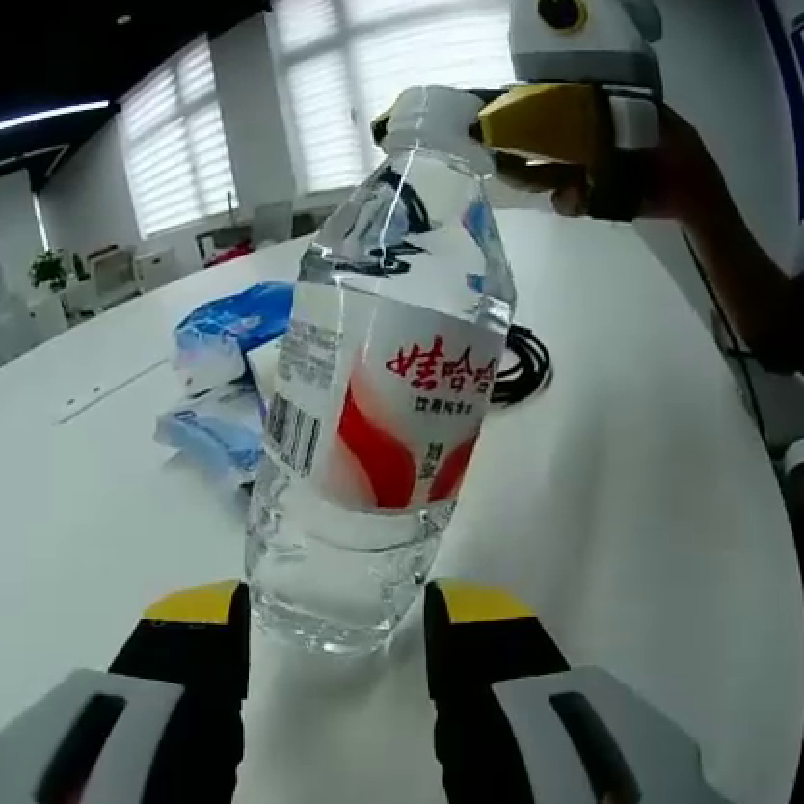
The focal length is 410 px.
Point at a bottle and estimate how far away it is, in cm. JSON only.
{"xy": [403, 292], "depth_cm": 8.8}
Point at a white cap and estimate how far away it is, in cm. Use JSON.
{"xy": [434, 114], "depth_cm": 8.9}
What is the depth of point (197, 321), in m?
0.313
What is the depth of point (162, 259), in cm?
307.3
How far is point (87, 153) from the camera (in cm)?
397.6
